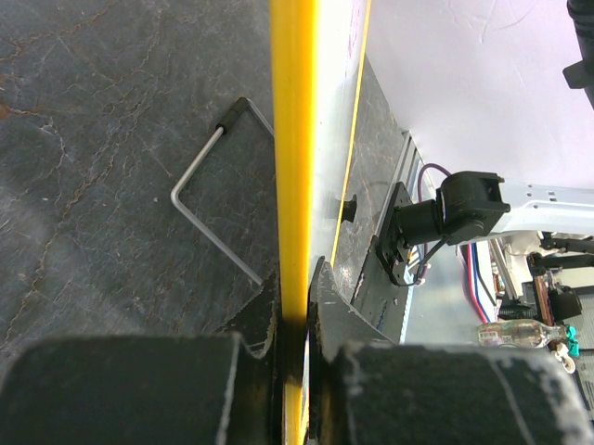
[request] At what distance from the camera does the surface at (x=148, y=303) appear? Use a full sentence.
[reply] The distance between the lens and the surface at (x=148, y=303) is 212 millimeters.
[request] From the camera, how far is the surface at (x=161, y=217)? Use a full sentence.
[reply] The camera is separated from the surface at (x=161, y=217) by 234 millimeters.
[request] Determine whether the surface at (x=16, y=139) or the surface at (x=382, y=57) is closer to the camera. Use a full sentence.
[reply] When the surface at (x=16, y=139) and the surface at (x=382, y=57) are compared by distance to the camera, the closer is the surface at (x=16, y=139).
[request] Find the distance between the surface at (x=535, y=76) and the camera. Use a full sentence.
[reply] Seen from the camera, the surface at (x=535, y=76) lies at a depth of 656 millimeters.
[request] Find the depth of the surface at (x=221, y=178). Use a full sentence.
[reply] The surface at (x=221, y=178) lies at roughly 287 millimeters from the camera.
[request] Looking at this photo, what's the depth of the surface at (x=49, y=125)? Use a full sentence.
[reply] The range from the camera to the surface at (x=49, y=125) is 191 millimeters.
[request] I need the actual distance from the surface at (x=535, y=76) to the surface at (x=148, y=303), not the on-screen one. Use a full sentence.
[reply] Going straight from the surface at (x=535, y=76) to the surface at (x=148, y=303) covers 748 millimeters.
